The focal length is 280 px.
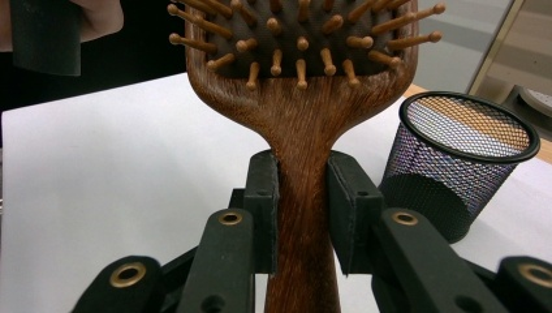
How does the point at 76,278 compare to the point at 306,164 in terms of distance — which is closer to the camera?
the point at 306,164

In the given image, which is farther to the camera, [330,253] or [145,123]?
[145,123]

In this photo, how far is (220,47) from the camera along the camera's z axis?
0.084 m

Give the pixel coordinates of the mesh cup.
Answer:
(456, 157)

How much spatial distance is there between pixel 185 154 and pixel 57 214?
12.8cm

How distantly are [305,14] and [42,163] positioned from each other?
0.346 m

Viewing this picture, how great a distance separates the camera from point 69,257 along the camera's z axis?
22.1cm

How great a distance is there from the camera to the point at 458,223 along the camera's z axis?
0.730ft

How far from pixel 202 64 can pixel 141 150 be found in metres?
0.275

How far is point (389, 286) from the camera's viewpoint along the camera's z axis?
2.43 inches

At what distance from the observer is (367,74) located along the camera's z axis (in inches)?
3.30

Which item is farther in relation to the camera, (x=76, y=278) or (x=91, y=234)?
(x=91, y=234)

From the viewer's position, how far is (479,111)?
22.6cm

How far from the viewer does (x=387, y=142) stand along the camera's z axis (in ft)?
1.140

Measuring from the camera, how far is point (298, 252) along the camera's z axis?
0.259 feet

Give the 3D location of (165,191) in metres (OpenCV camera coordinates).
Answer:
(-0.108, 0.034, 0.278)

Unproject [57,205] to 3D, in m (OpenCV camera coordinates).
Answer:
(-0.202, 0.046, 0.260)

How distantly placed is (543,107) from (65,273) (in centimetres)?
204.5
